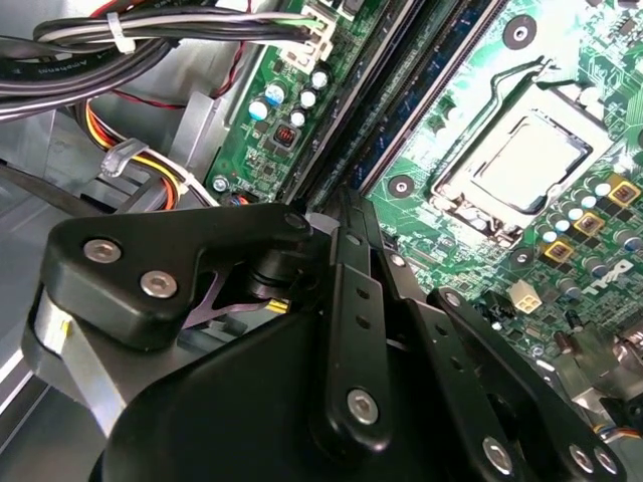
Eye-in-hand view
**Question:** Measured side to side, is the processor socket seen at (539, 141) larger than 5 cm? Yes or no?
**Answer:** yes

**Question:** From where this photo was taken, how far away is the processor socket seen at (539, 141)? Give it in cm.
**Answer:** 16.4 cm

